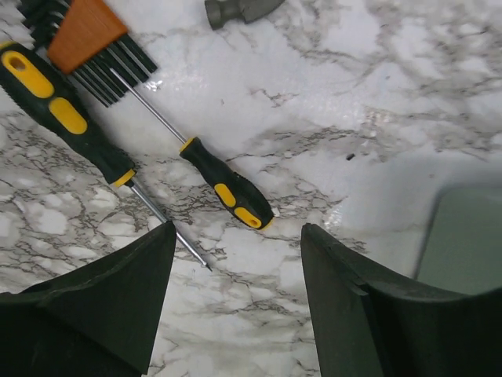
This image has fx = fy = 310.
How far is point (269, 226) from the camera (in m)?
0.25
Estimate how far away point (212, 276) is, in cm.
26.2
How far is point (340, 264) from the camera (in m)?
0.09
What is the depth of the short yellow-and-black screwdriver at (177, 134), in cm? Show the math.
Actual size ~ 15.0 cm
Edges: (111, 68), (268, 225)
Size in pixels = sqrt((268 - 111)**2 + (225 - 68)**2) = 222 px
Depth = focal length * actual size / size in pixels = 310 * 15.0 / 222 = 20.9 cm
